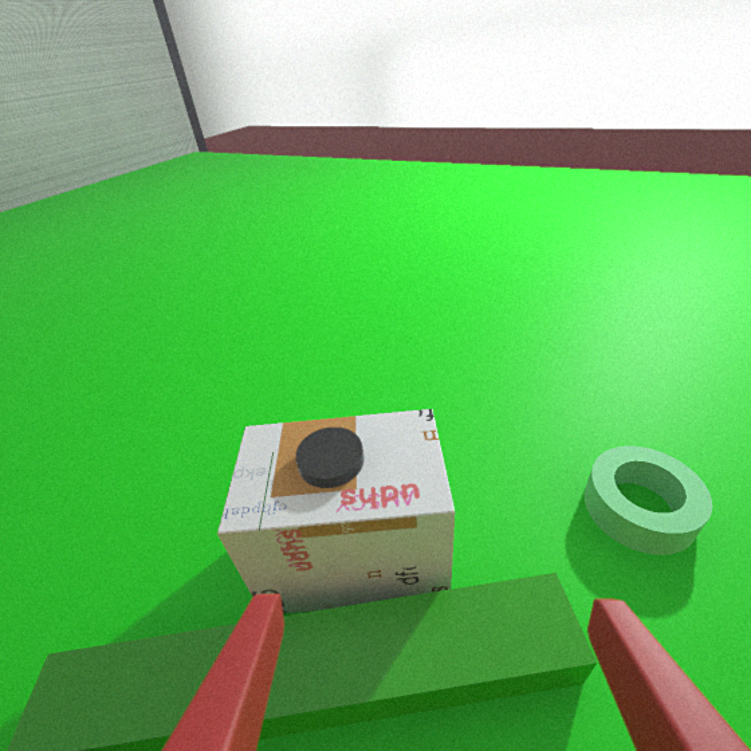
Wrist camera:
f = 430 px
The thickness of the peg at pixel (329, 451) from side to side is 2.8 centimetres.
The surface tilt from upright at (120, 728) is 90°.
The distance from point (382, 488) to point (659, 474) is 16.0 centimetres.
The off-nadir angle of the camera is 51°.
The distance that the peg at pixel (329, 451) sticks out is 0.6 centimetres.
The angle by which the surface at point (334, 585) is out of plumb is 0°.
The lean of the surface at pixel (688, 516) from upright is 90°.
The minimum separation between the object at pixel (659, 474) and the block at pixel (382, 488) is 8.1 centimetres.
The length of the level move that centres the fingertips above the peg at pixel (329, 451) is 8.3 centimetres.
